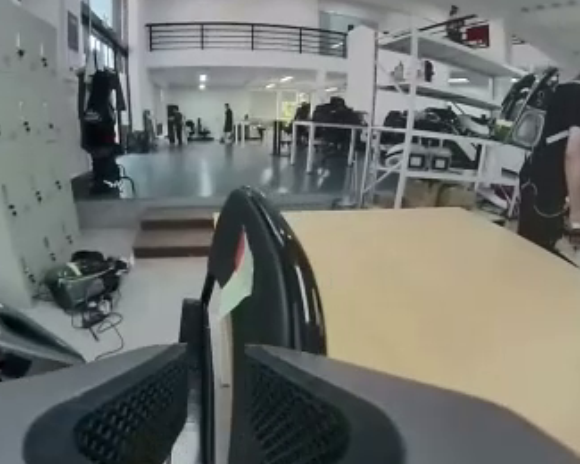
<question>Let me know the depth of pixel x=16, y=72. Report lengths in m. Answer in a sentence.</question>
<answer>Along the camera's viewing axis, pixel x=16, y=72 is 0.87 m out.</answer>
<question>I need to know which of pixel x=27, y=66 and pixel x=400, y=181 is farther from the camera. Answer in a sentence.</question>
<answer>Comparing how far pixel x=27, y=66 and pixel x=400, y=181 are from the camera, the farther is pixel x=400, y=181.</answer>
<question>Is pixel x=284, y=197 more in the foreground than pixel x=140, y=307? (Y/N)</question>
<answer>N</answer>
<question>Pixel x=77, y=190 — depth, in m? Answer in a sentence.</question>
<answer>Along the camera's viewing axis, pixel x=77, y=190 is 2.30 m out.</answer>
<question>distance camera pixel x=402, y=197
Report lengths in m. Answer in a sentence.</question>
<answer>Seen from the camera, pixel x=402, y=197 lies at a depth of 2.54 m.</answer>
